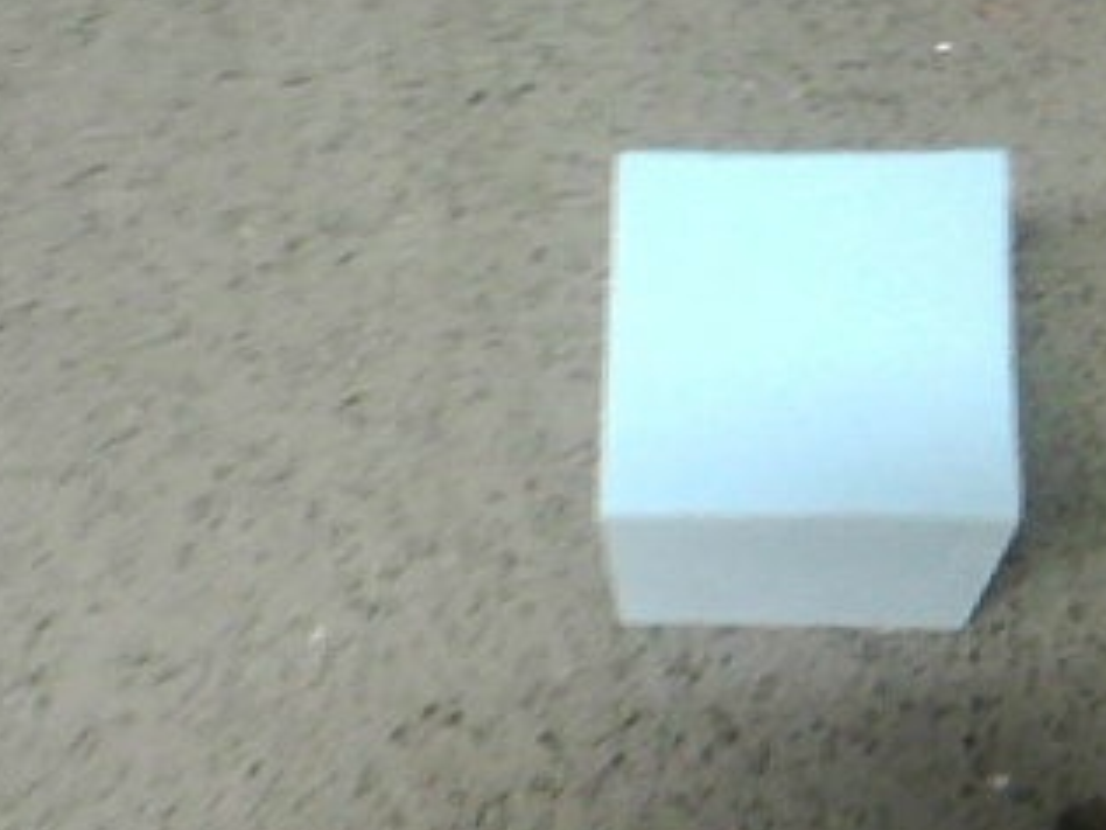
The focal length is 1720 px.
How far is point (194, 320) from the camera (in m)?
0.335
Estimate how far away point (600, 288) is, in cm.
32.9
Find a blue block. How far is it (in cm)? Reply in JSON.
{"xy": [810, 351], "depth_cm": 25.5}
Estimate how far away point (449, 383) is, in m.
0.325
